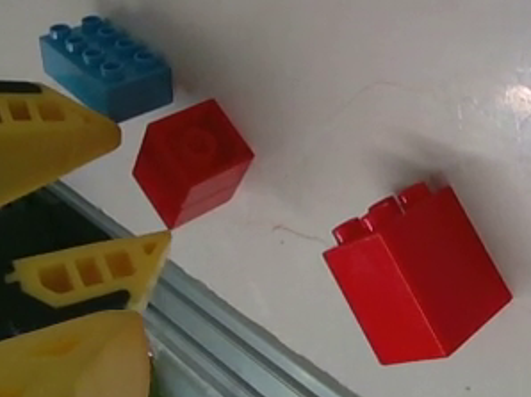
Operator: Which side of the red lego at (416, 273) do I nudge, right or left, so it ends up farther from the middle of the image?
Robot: Left.
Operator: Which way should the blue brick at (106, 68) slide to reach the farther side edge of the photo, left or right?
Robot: Right.
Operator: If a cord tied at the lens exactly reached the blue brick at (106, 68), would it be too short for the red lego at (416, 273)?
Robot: No.
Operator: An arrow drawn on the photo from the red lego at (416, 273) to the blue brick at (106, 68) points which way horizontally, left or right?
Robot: Left.
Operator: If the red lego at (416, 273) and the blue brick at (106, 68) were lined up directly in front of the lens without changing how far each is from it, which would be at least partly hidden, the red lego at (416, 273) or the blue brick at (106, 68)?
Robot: The blue brick.
